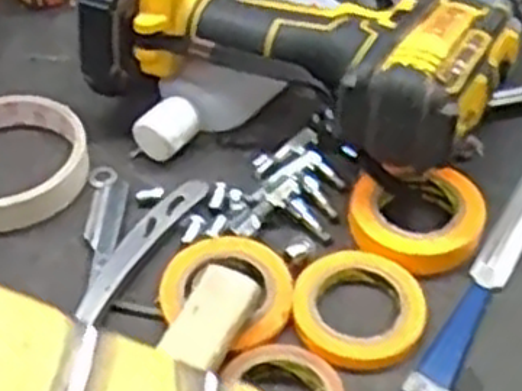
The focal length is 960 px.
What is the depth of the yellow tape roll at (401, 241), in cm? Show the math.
Endpoints: (346, 220), (487, 220)
Physical span ≈ 6.6 cm
Span in pixels = 487 - 346 = 141 px
Distance = focal length · physical span / span in pixels = 960 · 6.6 / 141 = 44.9 cm
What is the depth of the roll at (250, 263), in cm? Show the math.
Endpoints: (157, 293), (292, 293)
Physical span ≈ 6.1 cm
Span in pixels = 292 - 157 = 135 px
Distance = focal length · physical span / span in pixels = 960 · 6.1 / 135 = 43.4 cm
